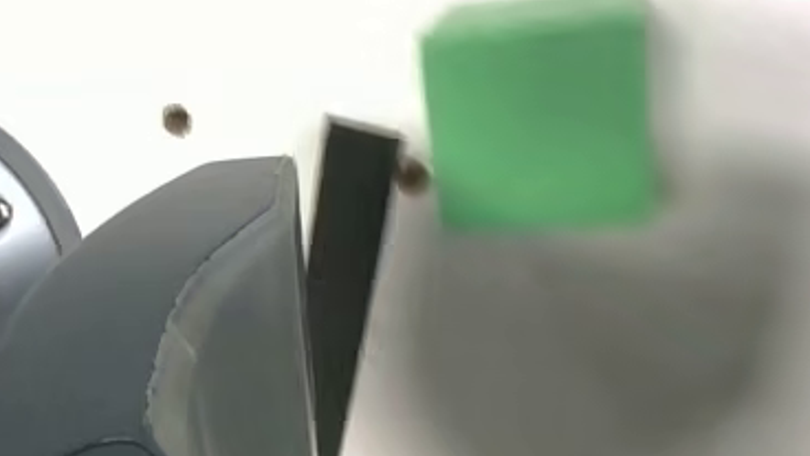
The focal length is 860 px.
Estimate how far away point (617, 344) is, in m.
0.215
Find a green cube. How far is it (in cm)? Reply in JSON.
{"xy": [535, 80], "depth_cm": 15.6}
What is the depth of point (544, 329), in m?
0.219
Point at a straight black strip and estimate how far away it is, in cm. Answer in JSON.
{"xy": [359, 155], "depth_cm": 21.6}
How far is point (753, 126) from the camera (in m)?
0.184
